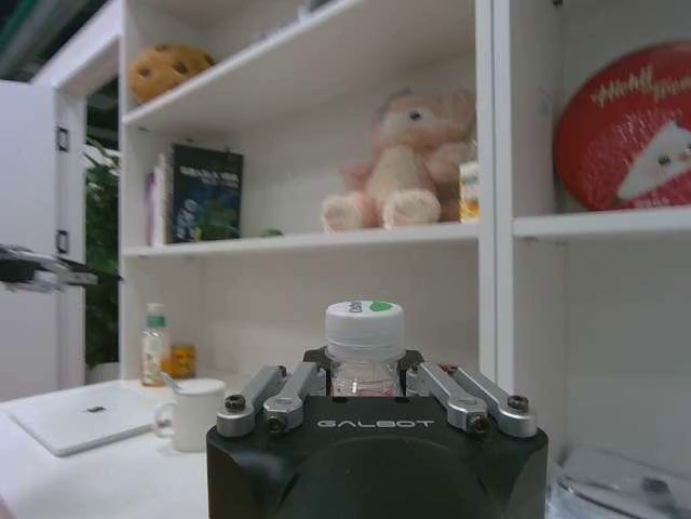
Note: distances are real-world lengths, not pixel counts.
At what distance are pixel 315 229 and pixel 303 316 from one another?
208 mm

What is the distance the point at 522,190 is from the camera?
0.48m

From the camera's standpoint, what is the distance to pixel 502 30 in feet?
1.53

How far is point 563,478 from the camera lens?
490 mm

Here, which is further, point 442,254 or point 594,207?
point 442,254

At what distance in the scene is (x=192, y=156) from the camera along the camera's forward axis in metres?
1.08

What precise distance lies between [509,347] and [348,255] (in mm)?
499

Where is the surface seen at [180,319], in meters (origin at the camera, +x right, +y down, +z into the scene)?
(-0.467, 0.166, 1.232)

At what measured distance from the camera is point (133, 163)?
1132mm

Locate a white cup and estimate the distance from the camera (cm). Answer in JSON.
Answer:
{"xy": [195, 411], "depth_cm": 67.8}

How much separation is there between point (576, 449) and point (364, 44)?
0.72 m

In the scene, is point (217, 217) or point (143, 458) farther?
point (217, 217)

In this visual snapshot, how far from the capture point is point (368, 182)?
0.74 m

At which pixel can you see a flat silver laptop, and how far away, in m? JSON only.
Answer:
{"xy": [82, 416], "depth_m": 0.819}

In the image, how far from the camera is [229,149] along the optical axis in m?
1.20

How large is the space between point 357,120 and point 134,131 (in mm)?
642

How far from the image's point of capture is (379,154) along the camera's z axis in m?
0.76

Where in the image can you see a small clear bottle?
[365, 345]

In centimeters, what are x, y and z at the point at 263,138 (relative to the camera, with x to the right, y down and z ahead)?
(-20.1, -32.3, 110.4)

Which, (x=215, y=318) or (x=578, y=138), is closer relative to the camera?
(x=578, y=138)
